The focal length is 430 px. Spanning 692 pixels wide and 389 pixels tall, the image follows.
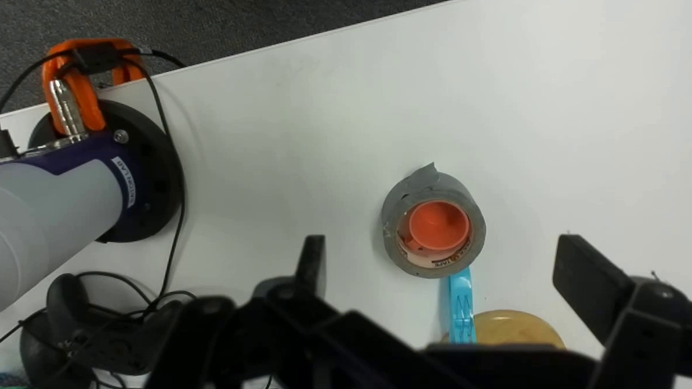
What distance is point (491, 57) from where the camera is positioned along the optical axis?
0.41 m

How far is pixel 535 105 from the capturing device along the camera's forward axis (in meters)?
0.42

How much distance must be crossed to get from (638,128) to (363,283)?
0.34 m

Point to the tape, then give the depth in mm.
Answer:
(402,200), 416 mm

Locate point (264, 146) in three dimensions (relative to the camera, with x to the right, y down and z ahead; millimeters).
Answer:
(-86, -50, 453)

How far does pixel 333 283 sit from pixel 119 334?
25.2 cm

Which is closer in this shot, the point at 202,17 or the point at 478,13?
the point at 478,13

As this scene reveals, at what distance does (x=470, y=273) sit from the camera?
1.520 feet

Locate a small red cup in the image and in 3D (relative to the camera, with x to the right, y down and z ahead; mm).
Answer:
(439, 225), at (99, 33, 448)

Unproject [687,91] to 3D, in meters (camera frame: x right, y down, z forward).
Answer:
(0.336, -0.101, 0.412)

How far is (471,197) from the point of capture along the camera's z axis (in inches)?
16.49

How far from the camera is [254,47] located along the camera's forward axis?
1226 mm

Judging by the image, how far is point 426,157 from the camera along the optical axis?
44.9 centimetres

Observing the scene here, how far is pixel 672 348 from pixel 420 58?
1.201 feet

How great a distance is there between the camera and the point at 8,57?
127.6 centimetres

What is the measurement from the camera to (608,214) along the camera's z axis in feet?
1.52

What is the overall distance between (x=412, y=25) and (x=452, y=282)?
269 mm

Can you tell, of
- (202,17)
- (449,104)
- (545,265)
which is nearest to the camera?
(449,104)

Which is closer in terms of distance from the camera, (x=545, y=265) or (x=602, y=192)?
(x=602, y=192)
